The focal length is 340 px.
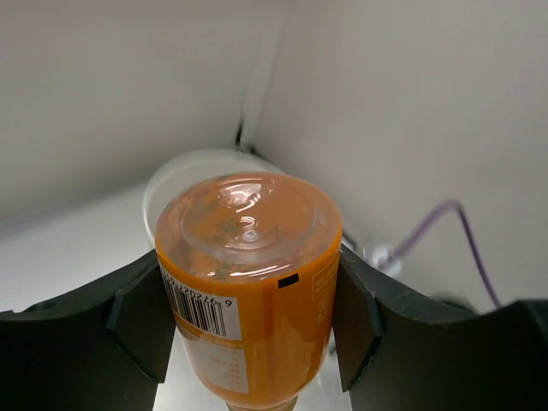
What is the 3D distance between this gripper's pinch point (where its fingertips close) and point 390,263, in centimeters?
26.4

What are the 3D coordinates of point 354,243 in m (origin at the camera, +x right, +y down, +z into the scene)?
(0.206, 0.083, 0.799)

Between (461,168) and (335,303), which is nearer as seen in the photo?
(335,303)

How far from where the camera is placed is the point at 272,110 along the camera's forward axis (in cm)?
82.5

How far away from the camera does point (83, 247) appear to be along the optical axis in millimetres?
580

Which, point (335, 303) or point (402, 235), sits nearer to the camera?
point (335, 303)

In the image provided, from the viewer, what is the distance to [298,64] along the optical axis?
28.34 inches

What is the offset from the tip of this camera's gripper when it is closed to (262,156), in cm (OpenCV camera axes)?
(-0.8, -16.0, 76.9)

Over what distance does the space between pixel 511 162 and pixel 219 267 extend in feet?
1.878

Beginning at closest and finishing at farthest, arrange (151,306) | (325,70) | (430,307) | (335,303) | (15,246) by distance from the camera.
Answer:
(430,307) < (151,306) < (335,303) < (15,246) < (325,70)

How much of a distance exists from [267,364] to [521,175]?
0.563 m

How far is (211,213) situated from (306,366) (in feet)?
0.209

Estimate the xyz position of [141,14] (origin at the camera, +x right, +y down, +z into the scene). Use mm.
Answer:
(-188, -289, 496)

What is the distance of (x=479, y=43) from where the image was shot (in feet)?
1.572

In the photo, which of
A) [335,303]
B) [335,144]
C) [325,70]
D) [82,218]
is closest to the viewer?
[335,303]

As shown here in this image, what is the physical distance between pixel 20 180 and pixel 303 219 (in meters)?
0.599

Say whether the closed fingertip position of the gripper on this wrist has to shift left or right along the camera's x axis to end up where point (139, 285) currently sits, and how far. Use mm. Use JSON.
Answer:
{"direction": "left", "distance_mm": 31}

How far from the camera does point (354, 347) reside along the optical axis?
0.320ft

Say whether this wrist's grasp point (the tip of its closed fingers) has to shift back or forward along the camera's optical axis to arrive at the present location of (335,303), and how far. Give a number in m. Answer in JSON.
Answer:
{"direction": "back", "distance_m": 0.025}

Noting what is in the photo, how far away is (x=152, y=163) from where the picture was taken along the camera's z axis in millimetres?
721

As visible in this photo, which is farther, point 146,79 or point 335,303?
point 146,79

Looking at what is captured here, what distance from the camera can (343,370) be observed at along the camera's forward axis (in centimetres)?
11.3

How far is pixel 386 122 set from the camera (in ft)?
2.053

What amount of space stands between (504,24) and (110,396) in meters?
0.595

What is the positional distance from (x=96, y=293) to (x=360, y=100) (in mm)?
648

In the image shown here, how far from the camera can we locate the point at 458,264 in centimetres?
63.0

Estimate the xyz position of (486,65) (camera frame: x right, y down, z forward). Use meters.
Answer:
(0.318, -0.208, 0.482)
